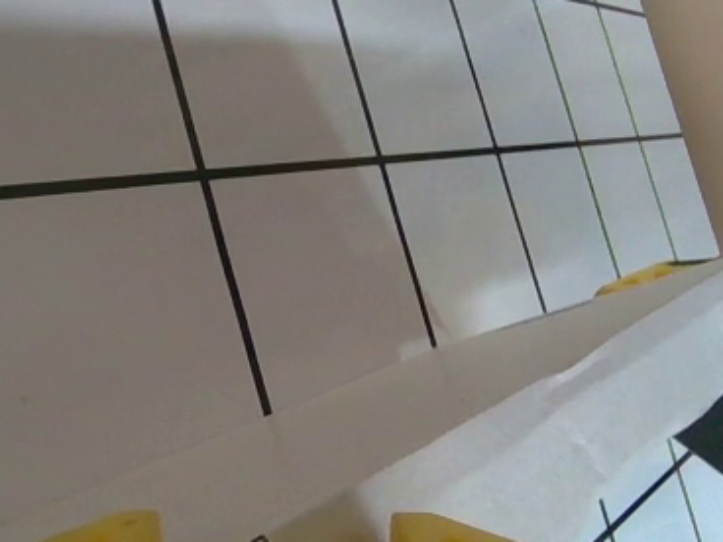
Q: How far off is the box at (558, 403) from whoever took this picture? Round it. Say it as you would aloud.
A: six inches
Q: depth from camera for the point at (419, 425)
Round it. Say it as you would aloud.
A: five inches
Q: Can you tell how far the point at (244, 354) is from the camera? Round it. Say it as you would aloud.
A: ten inches
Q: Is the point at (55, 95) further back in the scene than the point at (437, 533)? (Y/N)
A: Y
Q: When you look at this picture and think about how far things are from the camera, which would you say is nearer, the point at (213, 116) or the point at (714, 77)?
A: the point at (213, 116)
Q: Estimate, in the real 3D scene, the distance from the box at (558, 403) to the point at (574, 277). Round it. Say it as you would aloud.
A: twelve inches
